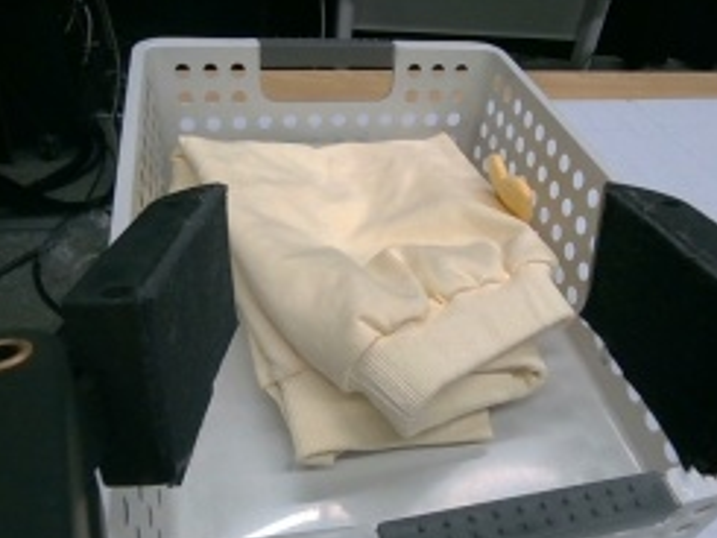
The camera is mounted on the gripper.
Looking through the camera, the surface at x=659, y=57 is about 221.4 centimetres away.
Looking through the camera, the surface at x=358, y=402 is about 24.3 centimetres away.
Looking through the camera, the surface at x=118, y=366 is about 7.7 centimetres away.
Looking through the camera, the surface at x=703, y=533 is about 23.7 centimetres away.
